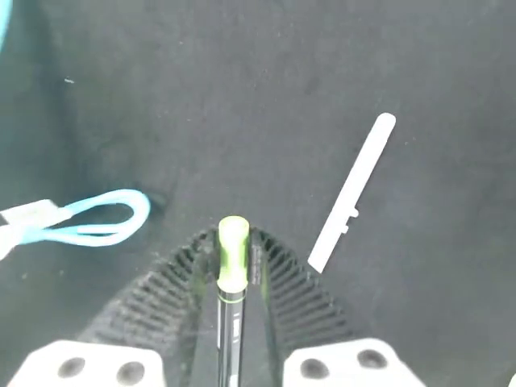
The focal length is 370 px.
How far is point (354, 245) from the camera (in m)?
0.261
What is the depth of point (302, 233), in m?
0.259
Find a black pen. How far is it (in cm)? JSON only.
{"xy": [233, 271], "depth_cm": 14.4}
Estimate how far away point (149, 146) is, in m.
0.248
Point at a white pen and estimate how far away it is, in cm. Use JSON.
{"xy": [353, 191], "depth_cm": 25.3}
